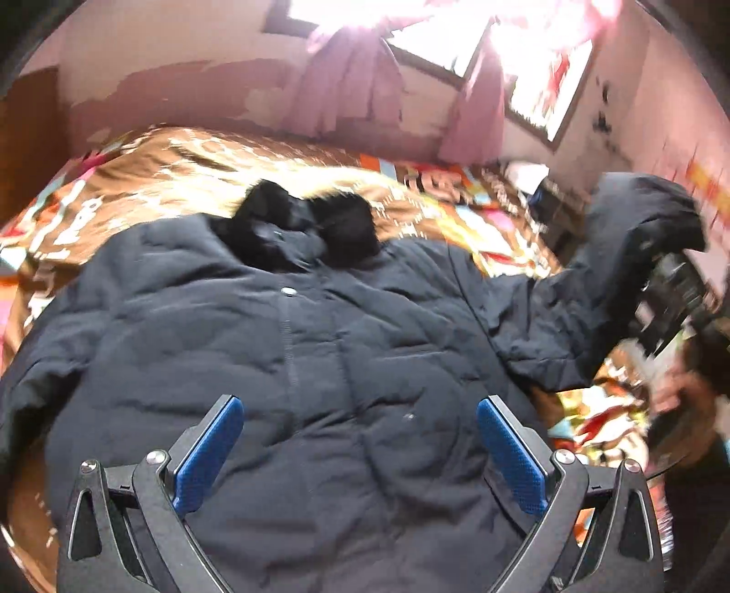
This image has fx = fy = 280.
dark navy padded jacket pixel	(320,365)
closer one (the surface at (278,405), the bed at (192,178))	surface at (278,405)
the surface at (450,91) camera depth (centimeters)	90.3
